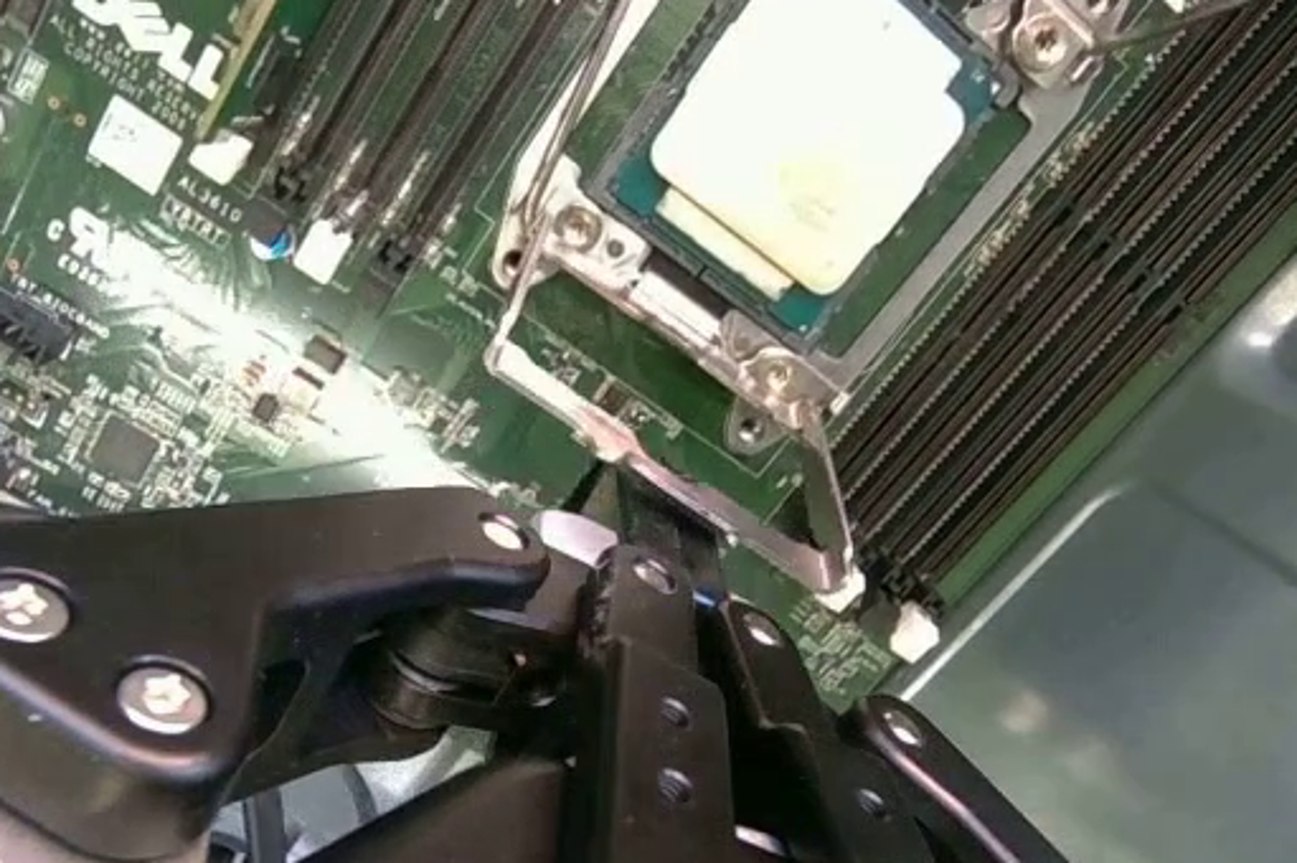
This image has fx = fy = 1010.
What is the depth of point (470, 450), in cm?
20.3
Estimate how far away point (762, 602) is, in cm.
21.9
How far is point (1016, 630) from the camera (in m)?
0.205
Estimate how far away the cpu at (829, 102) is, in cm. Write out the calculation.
True size ≈ 4.5 cm
Opposite edges: (725, 226), (907, 11)
Size in pixels = √((907 − 725)² + (226 − 11)²) = 282 px
Distance = focal length × true size ÷ size in pixels = 1010 × 4.5 ÷ 282 = 16.1 cm
